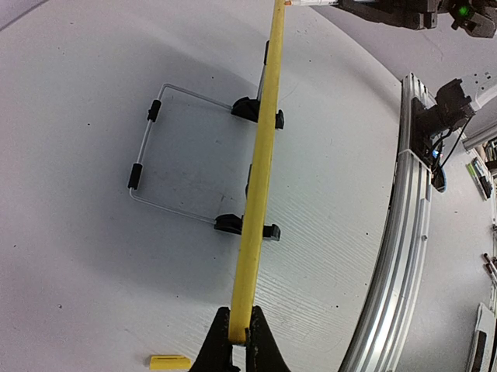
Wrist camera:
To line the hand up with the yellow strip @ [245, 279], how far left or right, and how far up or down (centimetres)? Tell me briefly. I'd say 0.1 cm right and 3.3 cm up.
